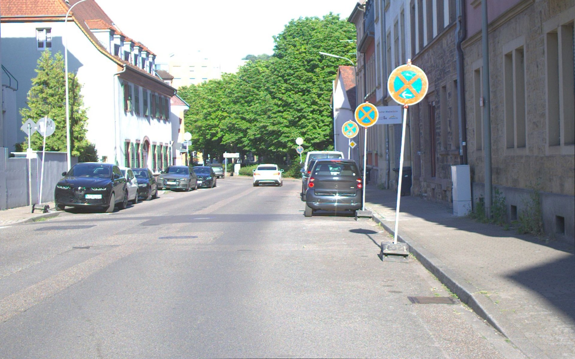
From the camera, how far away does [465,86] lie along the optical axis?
27007 mm

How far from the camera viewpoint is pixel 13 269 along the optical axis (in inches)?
624

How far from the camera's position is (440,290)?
12.7m

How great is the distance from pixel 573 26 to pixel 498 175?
234 inches

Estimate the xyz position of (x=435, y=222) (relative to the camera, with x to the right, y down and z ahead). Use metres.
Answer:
(3.21, 0.98, 21.95)

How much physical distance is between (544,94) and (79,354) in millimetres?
11015

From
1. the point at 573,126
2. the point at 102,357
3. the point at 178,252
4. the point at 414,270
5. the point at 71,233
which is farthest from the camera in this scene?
the point at 71,233

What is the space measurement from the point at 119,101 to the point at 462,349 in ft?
164

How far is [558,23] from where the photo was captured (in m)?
16.4

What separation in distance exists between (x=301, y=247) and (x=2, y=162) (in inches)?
681

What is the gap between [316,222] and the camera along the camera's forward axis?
2377 centimetres

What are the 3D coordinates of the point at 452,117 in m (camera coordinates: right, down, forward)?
(4.76, -1.67, 29.34)

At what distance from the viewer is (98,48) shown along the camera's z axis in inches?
2246

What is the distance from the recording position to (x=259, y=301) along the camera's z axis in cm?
1185

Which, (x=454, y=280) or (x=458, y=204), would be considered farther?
(x=458, y=204)

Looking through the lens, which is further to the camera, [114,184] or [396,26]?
[396,26]

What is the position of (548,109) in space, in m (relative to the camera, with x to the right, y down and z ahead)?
(4.46, -1.13, 17.43)

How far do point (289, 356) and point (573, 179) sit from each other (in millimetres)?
8350

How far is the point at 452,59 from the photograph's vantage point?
2849 centimetres

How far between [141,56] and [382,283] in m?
54.8

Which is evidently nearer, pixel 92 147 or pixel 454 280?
pixel 454 280

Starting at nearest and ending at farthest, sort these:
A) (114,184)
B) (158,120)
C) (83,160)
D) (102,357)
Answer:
(102,357)
(114,184)
(83,160)
(158,120)

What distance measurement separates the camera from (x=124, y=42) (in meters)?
62.0
